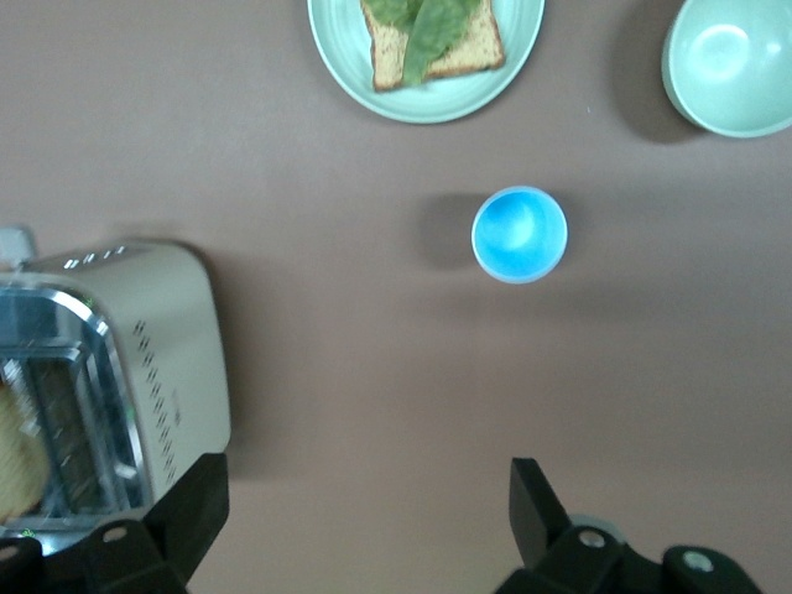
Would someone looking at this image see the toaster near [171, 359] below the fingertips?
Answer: no
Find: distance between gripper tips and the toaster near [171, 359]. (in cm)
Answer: 30
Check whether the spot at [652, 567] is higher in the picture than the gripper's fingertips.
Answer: no
